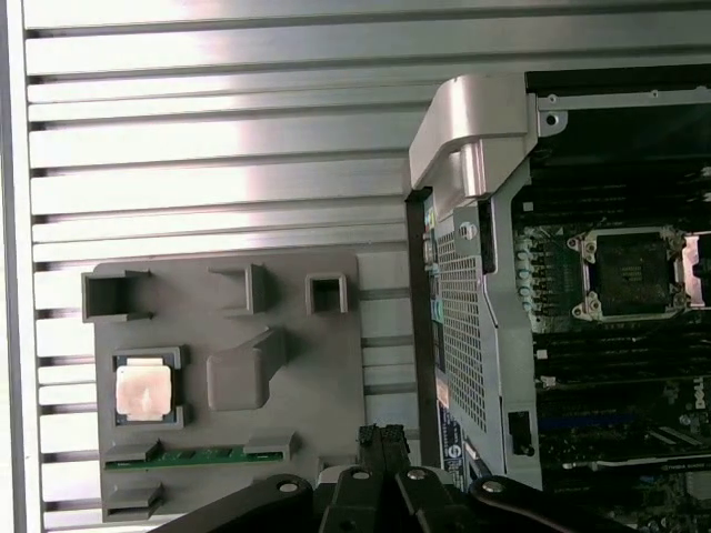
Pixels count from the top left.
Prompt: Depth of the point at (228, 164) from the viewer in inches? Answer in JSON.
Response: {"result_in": 14.7}

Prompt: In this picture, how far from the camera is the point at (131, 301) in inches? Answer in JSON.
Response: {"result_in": 14.3}

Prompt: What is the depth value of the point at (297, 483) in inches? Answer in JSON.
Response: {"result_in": 4.1}

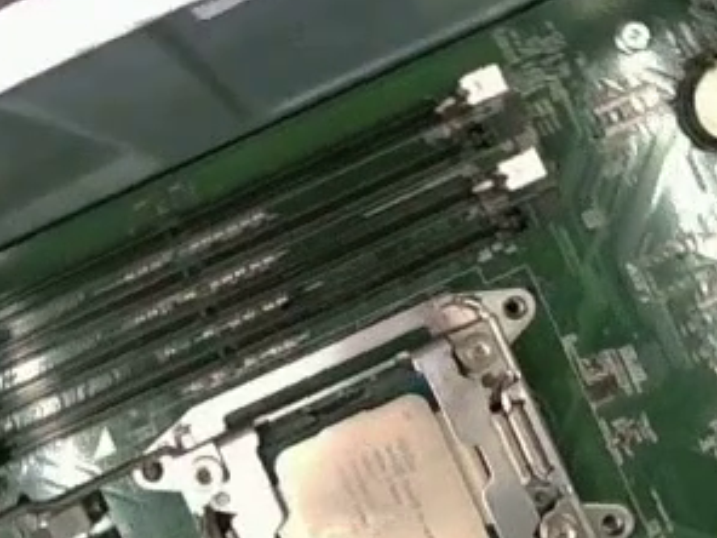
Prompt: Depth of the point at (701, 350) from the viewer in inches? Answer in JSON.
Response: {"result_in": 9.1}

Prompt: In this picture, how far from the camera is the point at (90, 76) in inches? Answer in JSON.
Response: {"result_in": 5.0}

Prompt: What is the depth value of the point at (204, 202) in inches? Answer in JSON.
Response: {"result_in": 8.9}

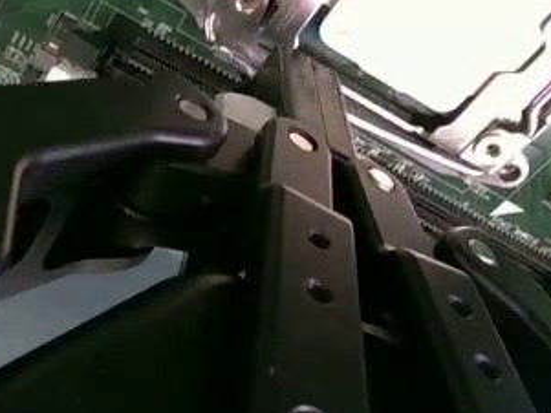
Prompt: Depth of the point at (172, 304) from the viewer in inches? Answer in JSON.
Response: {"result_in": 3.2}

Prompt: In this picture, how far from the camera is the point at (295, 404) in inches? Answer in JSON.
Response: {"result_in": 2.7}

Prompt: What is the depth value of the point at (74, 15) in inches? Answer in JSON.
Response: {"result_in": 6.4}

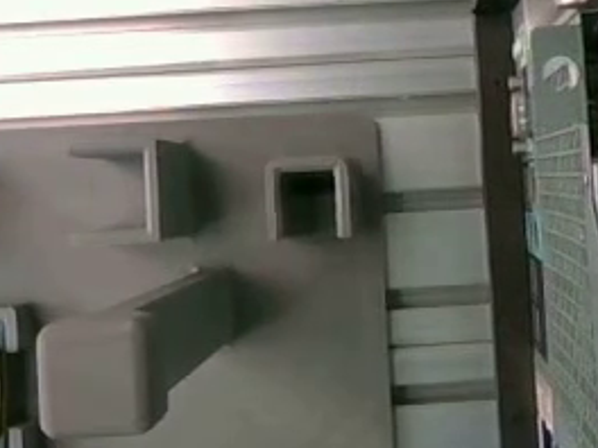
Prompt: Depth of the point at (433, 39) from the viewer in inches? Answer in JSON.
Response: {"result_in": 14.4}

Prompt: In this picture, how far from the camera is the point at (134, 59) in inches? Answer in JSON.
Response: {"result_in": 15.1}

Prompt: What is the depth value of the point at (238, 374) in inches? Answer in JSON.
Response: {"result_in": 14.9}

